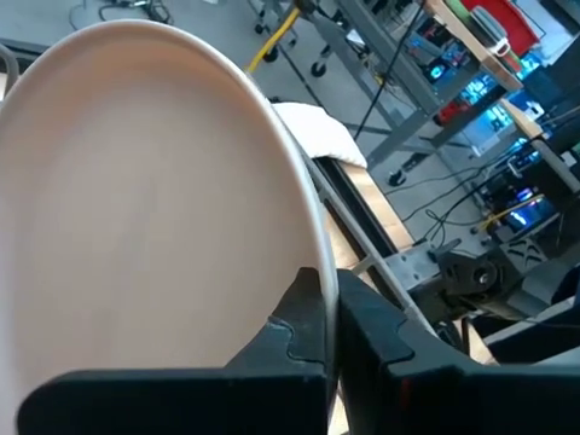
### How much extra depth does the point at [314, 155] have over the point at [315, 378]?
53.1 centimetres.

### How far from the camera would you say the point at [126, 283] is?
15.8 centimetres.

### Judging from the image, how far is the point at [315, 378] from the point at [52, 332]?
17.1 centimetres.

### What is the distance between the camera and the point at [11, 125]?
15.8 centimetres.

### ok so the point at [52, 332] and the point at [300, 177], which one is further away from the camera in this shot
The point at [52, 332].

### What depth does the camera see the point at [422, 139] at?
254.7 centimetres.

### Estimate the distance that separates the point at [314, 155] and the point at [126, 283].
43.7 centimetres.

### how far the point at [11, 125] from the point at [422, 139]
262.1 centimetres.

